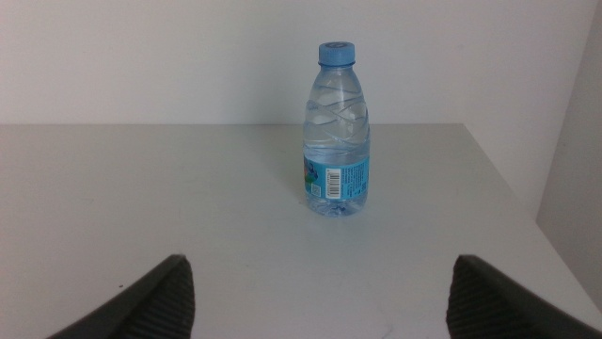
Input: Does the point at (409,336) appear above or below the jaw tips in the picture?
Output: Below
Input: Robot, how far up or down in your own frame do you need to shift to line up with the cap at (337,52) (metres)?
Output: 0.043 metres up
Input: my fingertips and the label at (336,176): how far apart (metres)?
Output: 0.268 metres
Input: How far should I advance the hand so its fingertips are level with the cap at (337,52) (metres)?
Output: 0.260 metres
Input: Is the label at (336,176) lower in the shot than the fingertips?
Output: No
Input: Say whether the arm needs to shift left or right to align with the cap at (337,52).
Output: Right
